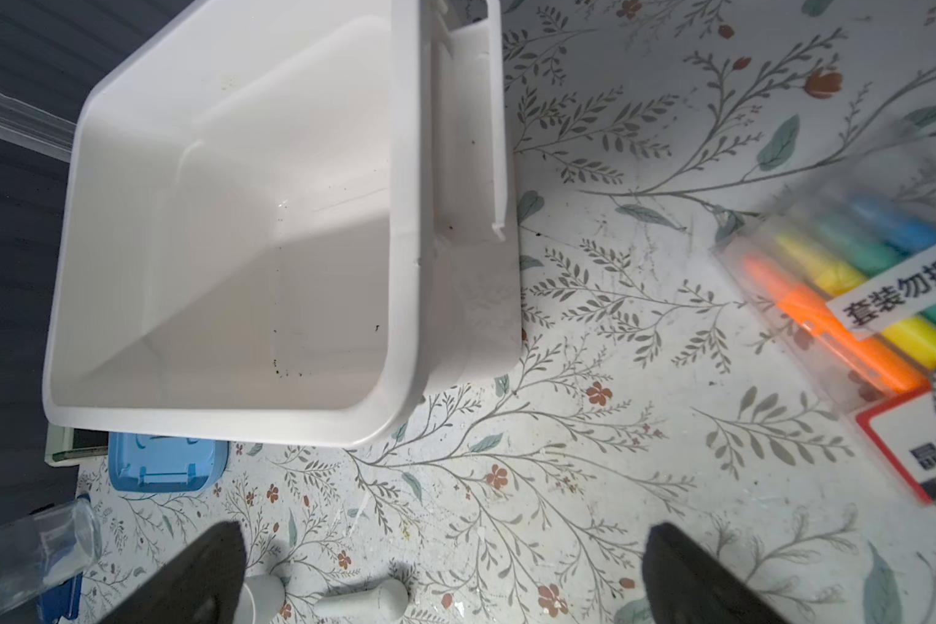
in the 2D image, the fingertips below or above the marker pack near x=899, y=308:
below
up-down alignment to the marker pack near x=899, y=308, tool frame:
up by 0.5 cm
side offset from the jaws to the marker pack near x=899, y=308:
right by 20.7 cm
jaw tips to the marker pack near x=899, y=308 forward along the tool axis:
10.2 cm
